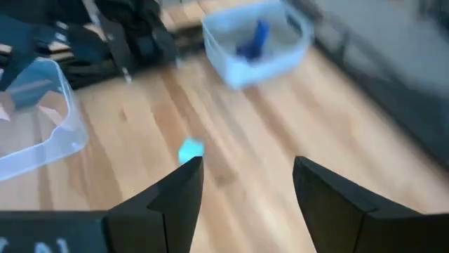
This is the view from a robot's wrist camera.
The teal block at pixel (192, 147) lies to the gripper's left.
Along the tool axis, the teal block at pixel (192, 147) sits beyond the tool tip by 22.6 centimetres.
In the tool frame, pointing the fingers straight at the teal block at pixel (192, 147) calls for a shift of 6.5 centimetres left and 9.9 centimetres down.
